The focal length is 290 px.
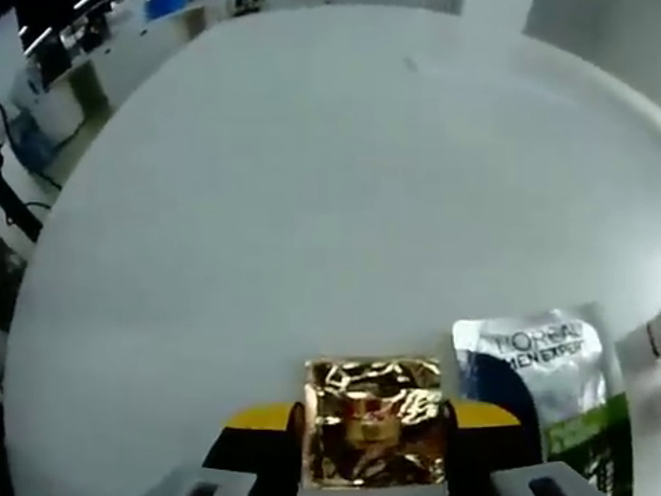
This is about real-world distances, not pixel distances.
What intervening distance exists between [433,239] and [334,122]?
13.9 cm

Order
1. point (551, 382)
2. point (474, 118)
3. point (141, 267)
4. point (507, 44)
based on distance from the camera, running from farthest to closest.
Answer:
point (507, 44), point (474, 118), point (141, 267), point (551, 382)

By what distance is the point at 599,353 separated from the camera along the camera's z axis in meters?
0.111

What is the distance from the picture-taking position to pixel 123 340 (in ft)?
0.459

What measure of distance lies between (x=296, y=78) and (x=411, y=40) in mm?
246

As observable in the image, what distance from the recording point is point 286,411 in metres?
0.090

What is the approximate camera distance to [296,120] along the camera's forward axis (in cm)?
24.2

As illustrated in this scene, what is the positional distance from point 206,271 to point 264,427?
4.20 inches

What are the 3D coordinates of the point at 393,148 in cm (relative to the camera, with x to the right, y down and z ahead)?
(4.7, -7.7, 21.3)

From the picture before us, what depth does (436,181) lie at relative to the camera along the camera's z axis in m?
0.191

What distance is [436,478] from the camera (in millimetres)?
93

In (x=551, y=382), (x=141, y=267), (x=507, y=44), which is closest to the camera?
(x=551, y=382)

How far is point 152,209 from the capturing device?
0.643ft

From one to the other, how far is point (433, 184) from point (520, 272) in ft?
0.272

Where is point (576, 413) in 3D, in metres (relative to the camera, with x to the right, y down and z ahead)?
(0.128, 0.085, 0.094)

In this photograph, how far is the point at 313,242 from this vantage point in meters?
0.168

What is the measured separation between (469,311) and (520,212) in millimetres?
93

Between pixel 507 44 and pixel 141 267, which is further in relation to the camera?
pixel 507 44

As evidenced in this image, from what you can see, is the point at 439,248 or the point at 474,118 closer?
the point at 439,248

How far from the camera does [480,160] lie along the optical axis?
0.670ft

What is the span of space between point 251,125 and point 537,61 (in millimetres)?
606

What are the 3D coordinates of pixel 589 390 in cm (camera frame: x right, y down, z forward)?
(14.3, 7.6, 9.9)

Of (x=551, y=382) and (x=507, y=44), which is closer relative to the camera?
(x=551, y=382)
